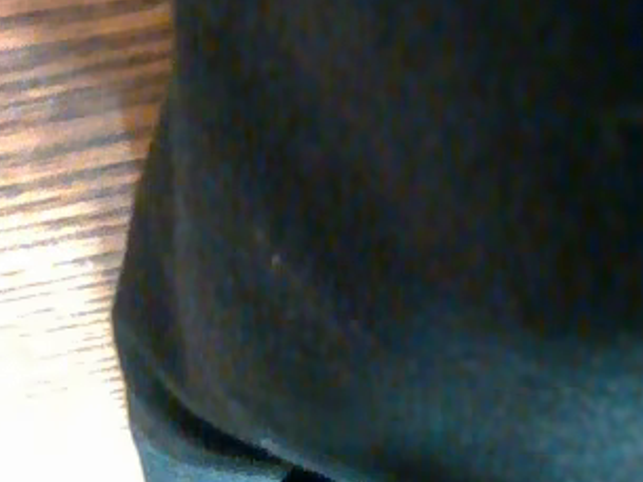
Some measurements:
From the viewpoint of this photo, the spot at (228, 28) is 7.0 cm away.
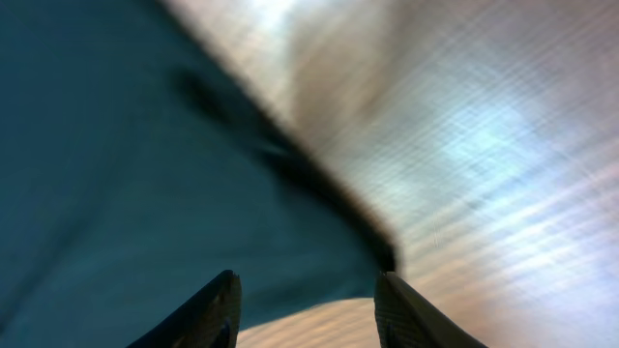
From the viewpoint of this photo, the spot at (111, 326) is 24.2 cm away.
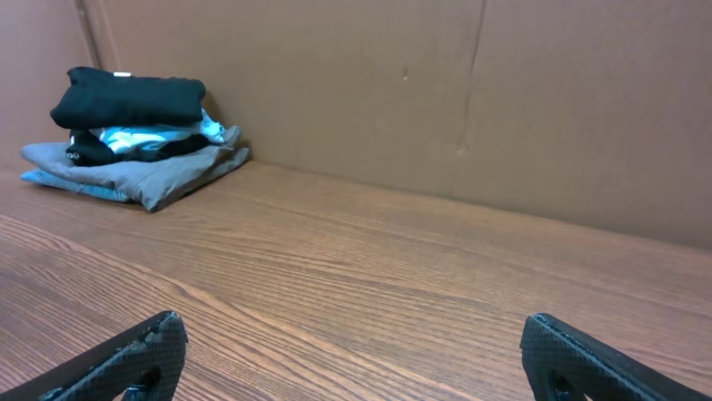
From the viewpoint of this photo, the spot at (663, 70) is 44.5 cm away.
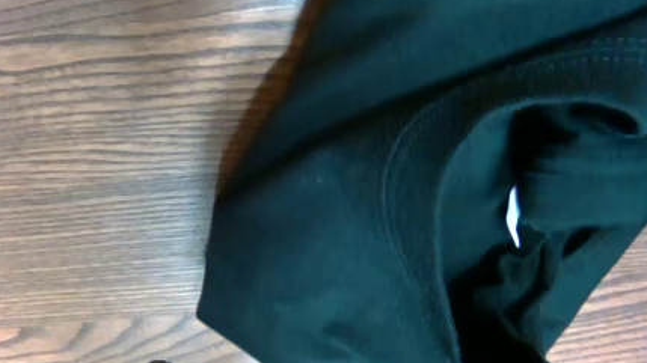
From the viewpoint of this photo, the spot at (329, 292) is 20.9 cm away.
